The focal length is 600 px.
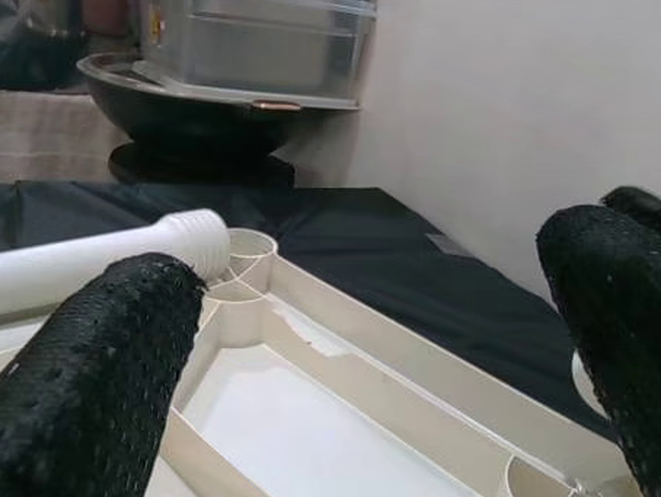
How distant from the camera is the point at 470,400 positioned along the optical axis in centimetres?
38.2

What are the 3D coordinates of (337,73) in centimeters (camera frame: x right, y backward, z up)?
(1.1, -86.0, 25.9)

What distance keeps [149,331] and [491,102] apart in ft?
2.042

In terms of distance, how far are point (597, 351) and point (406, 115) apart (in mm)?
721

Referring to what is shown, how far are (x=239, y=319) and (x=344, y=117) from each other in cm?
56.2

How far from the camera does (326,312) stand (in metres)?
0.449

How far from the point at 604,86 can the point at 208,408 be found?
0.435 meters

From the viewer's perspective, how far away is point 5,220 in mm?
529

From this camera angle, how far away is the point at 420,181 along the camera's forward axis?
0.758 meters

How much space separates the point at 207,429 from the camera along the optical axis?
0.330m

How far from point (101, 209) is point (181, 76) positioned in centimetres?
27.9

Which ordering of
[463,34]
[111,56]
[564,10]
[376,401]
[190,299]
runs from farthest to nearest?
[111,56] → [463,34] → [564,10] → [376,401] → [190,299]

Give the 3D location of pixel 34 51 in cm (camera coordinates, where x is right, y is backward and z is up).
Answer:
(-51.8, -102.2, 34.5)

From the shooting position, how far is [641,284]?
7.5 centimetres

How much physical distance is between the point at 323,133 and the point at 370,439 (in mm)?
687

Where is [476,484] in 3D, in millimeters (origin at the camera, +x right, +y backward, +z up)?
(79, -321, -126)

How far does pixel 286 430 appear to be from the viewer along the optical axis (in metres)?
0.341

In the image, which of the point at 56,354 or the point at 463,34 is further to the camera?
the point at 463,34

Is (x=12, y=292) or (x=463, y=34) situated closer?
(x=12, y=292)

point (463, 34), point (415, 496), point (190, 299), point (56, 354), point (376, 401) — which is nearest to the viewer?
point (56, 354)

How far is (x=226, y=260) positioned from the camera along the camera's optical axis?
0.433 metres

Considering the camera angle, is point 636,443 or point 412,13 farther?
point 412,13

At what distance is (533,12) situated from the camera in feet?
1.929
